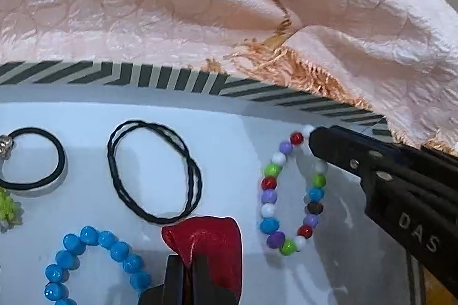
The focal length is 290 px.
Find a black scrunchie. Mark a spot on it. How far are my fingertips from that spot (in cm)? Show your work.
Where the fingertips would meet: at (188, 265), depth ≈ 13.1 cm
Black scrunchie: at (195, 177), depth ≈ 17.4 cm
Forward = object depth - fingertip depth = 17.4 - 13.1 = 4.3 cm
Right of the fingertips ≈ 0.4 cm
Down from the fingertips ≈ -4.1 cm
Distance = √(forward² + right² + down²) = √(4.3² + 0.4² + (-4.1)²) = 6.0 cm
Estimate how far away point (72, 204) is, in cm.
15.1
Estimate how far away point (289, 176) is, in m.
0.193
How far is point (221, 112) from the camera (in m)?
0.194
